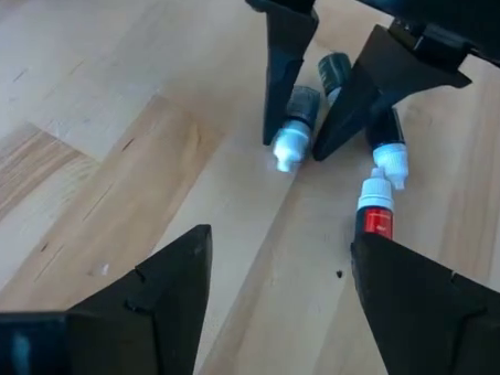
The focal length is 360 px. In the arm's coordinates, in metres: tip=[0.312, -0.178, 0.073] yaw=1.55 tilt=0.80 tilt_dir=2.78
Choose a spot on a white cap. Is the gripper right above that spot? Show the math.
White cap: at (390, 156)
Going straight down, the gripper lands at: (223, 275)
Offset right in the picture ≈ 0.090 m
Offset up in the picture ≈ 0.067 m
Picture right, in the arm's axes = (cos(yaw), sin(yaw)) = (cos(1.55), sin(1.55)) = (0.021, 1.000)
Picture up, in the arm's axes = (-sin(yaw), cos(yaw)) = (-1.000, 0.021)
Move = offset right × picture right + offset up × picture up = 0.090 × (0.021, 1.000) + 0.067 × (-1.000, 0.021) = (-0.065, 0.091) m
Target = tip + move = (0.312, -0.178) + (-0.065, 0.091) = (0.247, -0.087) m
Length of the move = √((-0.065)² + 0.091²) = 0.112 m
Lined up (within 0.02 m)? 0.112 ≥ 0.02, so no
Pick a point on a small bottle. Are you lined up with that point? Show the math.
Small bottle: at (295, 134)
Going straight down, the gripper lands at: (223, 275)
Offset right in the picture ≈ 0.031 m
Offset up in the picture ≈ 0.073 m
Picture right, in the arm's axes = (cos(yaw), sin(yaw)) = (cos(1.55), sin(1.55)) = (0.021, 1.000)
Picture up, in the arm's axes = (-sin(yaw), cos(yaw)) = (-1.000, 0.021)
Move = offset right × picture right + offset up × picture up = 0.031 × (0.021, 1.000) + 0.073 × (-1.000, 0.021) = (-0.072, 0.033) m
Target = tip + move = (0.312, -0.178) + (-0.072, 0.033) = (0.240, -0.145) m
Length of the move = √((-0.072)² + 0.033²) = 0.079 m
Lined up (within 0.02 m)? 0.079 ≥ 0.02, so no
